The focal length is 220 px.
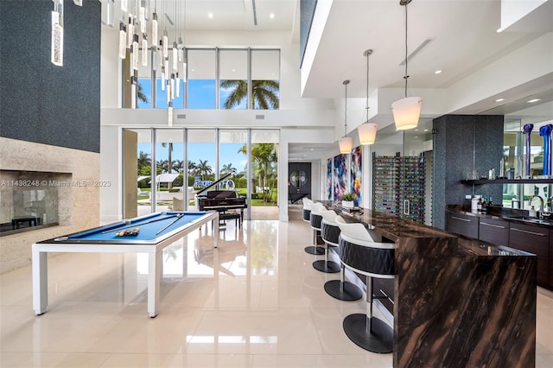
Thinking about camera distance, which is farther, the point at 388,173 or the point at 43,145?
the point at 388,173

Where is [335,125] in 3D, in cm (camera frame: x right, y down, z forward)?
(210, -207, 779)

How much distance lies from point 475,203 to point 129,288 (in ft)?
20.0

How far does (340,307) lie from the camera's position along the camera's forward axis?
262 cm

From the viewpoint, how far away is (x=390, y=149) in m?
5.91

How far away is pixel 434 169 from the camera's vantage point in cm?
486

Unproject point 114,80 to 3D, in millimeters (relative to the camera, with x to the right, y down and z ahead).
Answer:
(-6016, -3834, 8164)

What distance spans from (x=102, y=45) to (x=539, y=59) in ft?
39.0

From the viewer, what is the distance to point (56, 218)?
184 inches

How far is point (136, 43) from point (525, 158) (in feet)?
19.9

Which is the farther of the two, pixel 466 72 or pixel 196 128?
pixel 196 128

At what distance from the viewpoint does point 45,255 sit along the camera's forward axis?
2.53 meters

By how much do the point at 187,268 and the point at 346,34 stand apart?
423cm

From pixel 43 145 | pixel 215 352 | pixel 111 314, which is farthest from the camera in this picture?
pixel 43 145

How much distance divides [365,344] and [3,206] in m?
5.87

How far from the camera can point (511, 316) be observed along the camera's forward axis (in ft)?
5.29

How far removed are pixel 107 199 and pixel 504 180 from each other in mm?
11081

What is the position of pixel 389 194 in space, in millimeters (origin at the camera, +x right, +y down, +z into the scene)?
(3051, 292, 5949)

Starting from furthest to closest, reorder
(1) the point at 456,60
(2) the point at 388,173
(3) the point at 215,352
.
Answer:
(2) the point at 388,173, (1) the point at 456,60, (3) the point at 215,352

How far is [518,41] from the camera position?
9.66 ft

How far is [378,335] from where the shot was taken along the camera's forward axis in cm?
213

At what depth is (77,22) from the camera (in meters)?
4.55

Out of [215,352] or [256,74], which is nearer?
[215,352]
